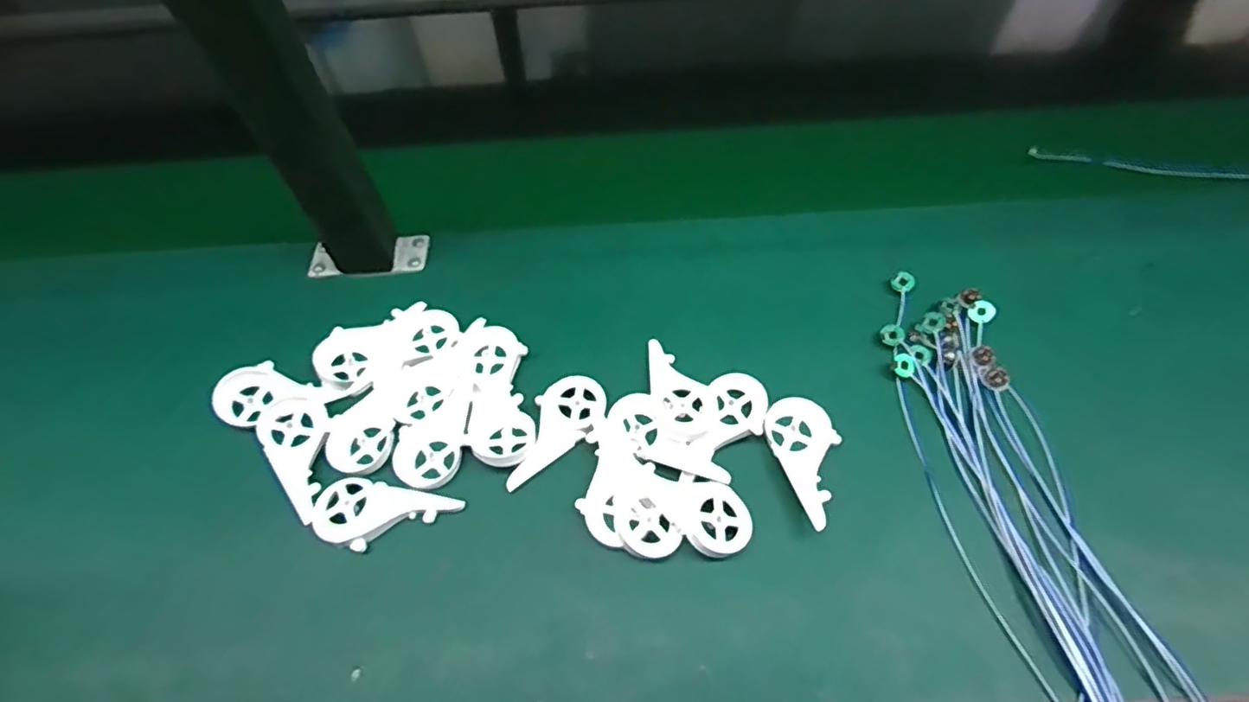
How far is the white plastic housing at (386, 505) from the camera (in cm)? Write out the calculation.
Edge pixels: (335, 482), (460, 510)
True span ≈ 8.5 cm
Span in the image = √((460 − 335)² + (510 − 482)²) = 128 px
Focal length ≈ 600 px
Distance from the camera = focal length × true span ÷ span in the image = 600 × 8.5 ÷ 128 = 39.8 cm
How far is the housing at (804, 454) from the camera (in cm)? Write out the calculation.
Edge pixels: (766, 413), (826, 524)
True span ≈ 8.6 cm
Span in the image = √((826 − 766)² + (524 − 413)²) = 126 px
Distance from the camera = focal length × true span ÷ span in the image = 600 × 8.6 ÷ 126 = 41.0 cm
